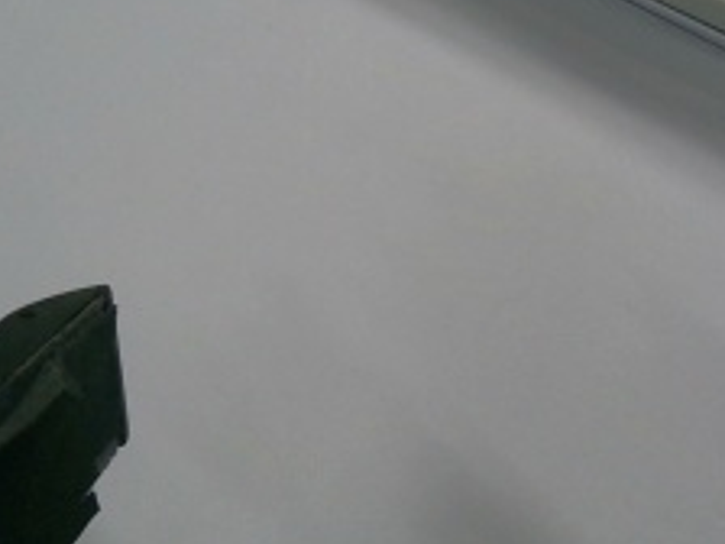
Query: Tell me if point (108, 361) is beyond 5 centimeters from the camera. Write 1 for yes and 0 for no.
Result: 1
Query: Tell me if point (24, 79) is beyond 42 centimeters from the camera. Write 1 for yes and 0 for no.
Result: 0
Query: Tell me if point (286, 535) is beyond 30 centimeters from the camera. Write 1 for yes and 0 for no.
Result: 0
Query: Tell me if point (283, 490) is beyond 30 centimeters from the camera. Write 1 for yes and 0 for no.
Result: 0
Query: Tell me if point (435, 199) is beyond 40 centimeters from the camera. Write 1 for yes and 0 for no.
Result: 0
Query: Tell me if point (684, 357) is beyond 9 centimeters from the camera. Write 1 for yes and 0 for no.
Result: 1
